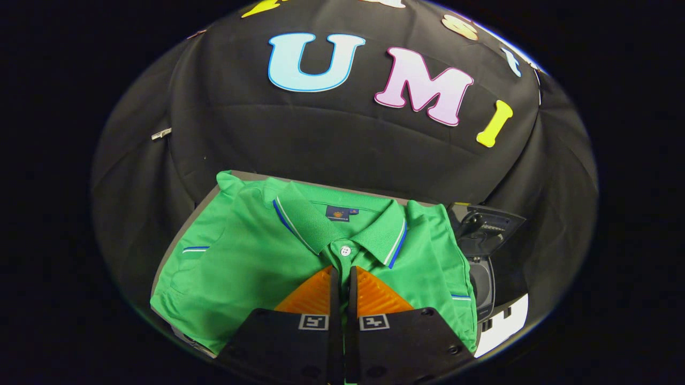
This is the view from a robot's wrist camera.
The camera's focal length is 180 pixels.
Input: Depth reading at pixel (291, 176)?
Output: It's 74.3cm away.
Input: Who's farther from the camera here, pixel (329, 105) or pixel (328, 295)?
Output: Pixel (329, 105).
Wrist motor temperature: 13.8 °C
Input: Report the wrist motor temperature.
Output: The wrist motor temperature is 13.8 °C.
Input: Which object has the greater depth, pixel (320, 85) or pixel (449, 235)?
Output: Pixel (320, 85) sits farther back.
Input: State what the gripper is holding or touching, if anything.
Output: Possibly touching the green polo shirt; no clear grip visible
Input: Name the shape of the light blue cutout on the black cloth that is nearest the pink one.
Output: The letter U
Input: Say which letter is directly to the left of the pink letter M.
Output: The light blue letter U
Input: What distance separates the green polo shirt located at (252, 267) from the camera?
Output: The green polo shirt located at (252, 267) sits about 13.0cm away.
